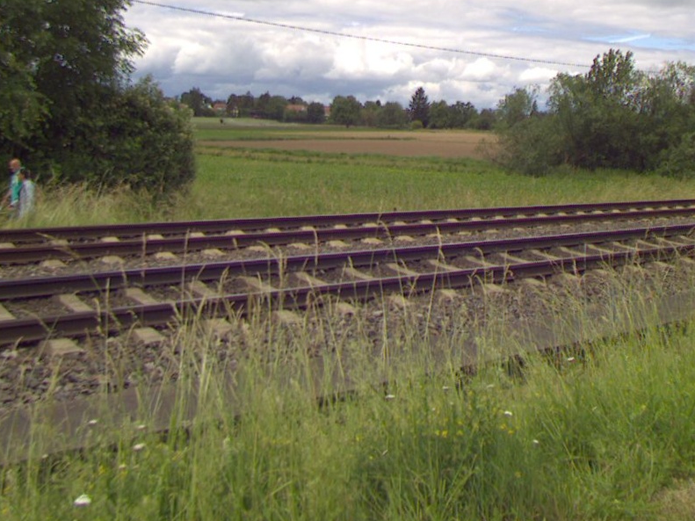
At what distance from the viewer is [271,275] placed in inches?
369

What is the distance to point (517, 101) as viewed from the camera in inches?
2788

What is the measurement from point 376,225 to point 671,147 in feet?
183

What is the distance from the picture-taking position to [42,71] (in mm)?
19897

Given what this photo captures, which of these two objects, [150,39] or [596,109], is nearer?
[150,39]

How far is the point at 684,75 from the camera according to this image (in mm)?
67515

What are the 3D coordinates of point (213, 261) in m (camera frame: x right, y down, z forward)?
(-1.35, 0.00, 8.88)

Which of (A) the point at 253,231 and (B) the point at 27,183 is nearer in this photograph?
(A) the point at 253,231

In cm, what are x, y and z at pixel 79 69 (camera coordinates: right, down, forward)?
(-608, -415, 1954)

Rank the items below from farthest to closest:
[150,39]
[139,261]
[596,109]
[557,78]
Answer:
[557,78] → [596,109] → [150,39] → [139,261]

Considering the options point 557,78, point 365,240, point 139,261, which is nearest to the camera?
point 139,261

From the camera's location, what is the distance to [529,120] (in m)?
68.1

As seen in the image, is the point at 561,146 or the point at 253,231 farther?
the point at 561,146

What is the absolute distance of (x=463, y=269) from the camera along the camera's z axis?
909 cm

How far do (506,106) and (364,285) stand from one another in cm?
6571

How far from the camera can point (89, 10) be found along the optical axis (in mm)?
20232

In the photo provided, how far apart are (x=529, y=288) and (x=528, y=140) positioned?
6095 cm

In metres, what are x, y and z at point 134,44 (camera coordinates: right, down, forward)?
(-5.13, -5.01, 20.71)

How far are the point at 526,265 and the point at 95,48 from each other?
13.8 meters

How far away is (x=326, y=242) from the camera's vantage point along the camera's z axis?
1197cm

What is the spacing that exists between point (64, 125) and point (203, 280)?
519 inches

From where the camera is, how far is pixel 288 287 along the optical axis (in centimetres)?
878

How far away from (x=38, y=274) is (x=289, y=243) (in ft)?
12.3
